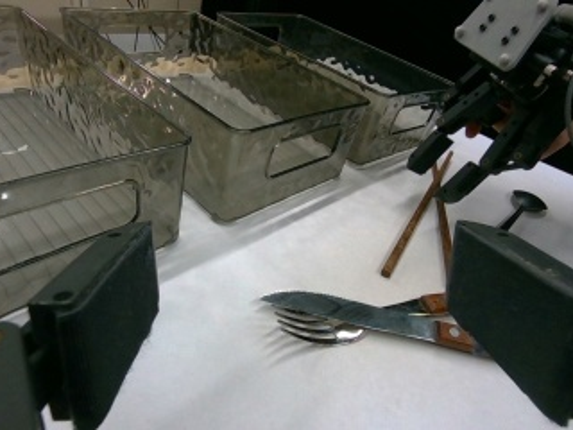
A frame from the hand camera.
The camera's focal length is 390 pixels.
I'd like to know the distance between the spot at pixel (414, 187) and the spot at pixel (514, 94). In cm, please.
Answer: 12.7 cm
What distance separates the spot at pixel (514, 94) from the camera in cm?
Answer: 29.0 cm
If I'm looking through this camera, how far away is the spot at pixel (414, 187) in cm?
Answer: 39.5 cm
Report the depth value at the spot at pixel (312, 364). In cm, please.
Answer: 20.9 cm
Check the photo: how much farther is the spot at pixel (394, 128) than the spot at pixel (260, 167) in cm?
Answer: 12.9 cm
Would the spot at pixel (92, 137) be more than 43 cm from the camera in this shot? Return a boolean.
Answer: False
